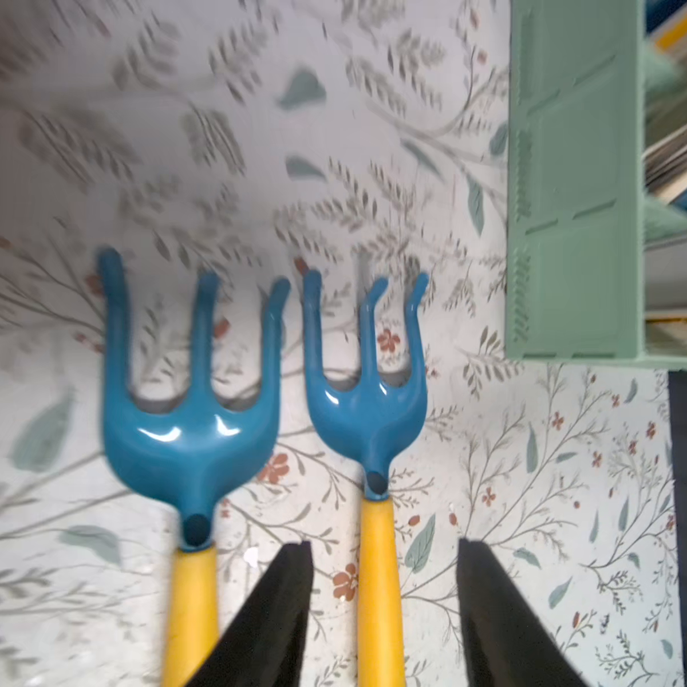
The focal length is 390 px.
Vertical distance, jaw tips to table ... 11.1 cm
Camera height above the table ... 19.5 cm
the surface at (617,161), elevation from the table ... 7.7 cm
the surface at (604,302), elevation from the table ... 6.9 cm
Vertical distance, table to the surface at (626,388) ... 0.0 cm
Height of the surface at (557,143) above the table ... 4.0 cm
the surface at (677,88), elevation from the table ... 8.6 cm
